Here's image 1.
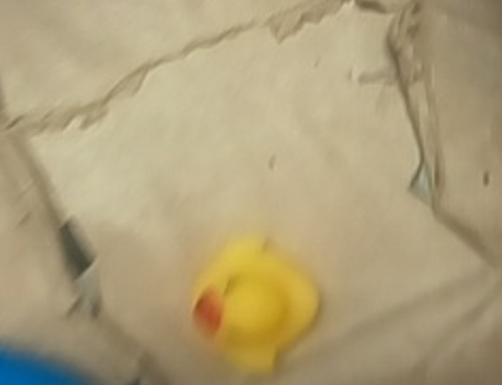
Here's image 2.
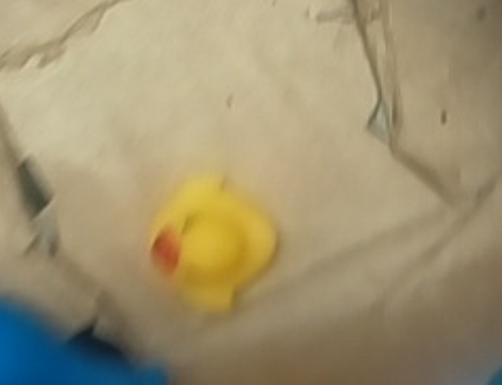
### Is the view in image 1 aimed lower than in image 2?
No

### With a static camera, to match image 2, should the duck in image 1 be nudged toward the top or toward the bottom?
Toward the top

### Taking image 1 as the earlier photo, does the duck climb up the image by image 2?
Yes

